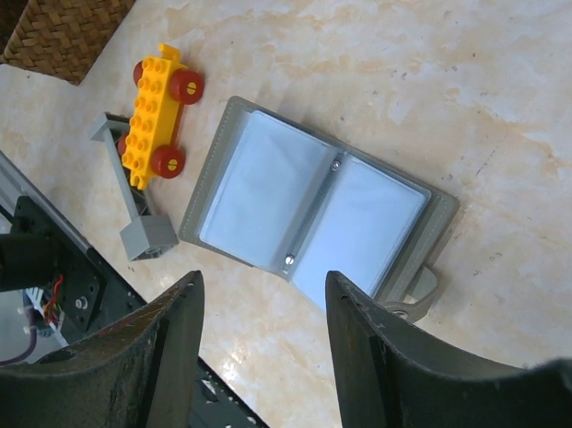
<question>What is the distance between the camera and the brown woven tray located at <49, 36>? Give it in mm. Roughly is fine. Number only.</question>
<answer>362</answer>
<question>is it lined up with the red wheel located at <187, 83> within 50 millimeters or not
Reply YES or NO.</question>
<answer>NO.</answer>
<question>Please estimate how far the red wheel located at <187, 83> lies ahead of the gripper tips along its pointing axis. Give it in mm. Roughly is fine. Number only.</question>
<answer>210</answer>
